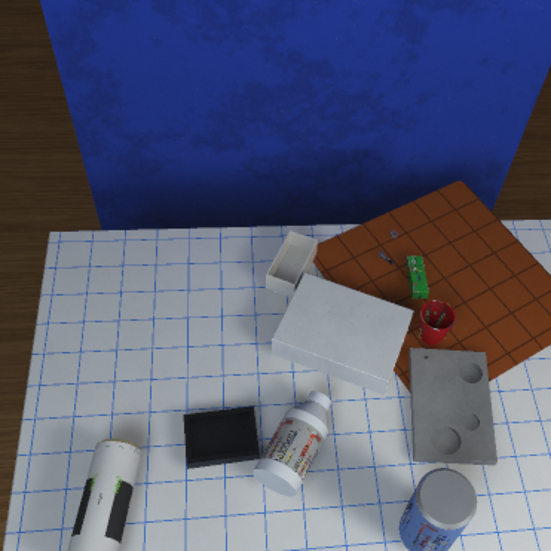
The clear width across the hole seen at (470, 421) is 2.4 cm.
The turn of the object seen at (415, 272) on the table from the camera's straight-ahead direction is 4°.
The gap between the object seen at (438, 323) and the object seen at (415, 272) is 3.9 cm.
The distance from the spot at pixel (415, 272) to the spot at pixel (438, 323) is 8.5 cm.
